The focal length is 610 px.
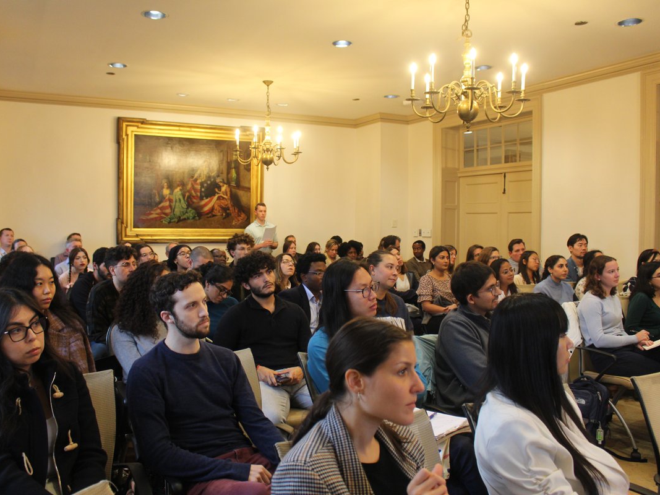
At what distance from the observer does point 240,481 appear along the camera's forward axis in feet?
7.34

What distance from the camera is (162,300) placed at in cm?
257

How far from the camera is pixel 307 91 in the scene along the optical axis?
28.9 ft

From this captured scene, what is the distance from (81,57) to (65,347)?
5.22 meters

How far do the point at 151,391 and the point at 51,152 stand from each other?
25.6ft

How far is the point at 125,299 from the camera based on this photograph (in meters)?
3.43

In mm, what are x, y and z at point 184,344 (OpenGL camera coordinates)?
(-604, -402, -2501)

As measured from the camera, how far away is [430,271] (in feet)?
18.9

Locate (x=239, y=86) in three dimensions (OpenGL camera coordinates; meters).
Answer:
(-1.27, 2.26, -8.48)

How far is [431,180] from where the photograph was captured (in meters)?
10.2

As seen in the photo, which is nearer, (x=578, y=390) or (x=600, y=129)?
(x=578, y=390)

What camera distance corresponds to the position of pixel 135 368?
94.7 inches

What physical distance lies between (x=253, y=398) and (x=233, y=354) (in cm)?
21

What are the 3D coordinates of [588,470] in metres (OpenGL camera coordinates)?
(0.80, -0.69, -1.89)

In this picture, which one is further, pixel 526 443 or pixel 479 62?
pixel 479 62

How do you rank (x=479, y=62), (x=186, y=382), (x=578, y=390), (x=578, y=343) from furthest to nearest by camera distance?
1. (x=479, y=62)
2. (x=578, y=343)
3. (x=578, y=390)
4. (x=186, y=382)

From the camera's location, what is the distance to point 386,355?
1.52 m

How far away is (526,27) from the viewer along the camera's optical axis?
6.00 m

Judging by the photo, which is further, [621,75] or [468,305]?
[621,75]

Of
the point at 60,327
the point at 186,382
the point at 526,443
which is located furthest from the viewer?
the point at 60,327

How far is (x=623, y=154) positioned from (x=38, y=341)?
23.3 ft

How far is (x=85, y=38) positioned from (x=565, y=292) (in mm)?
5448

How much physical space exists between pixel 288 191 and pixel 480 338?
7.95m
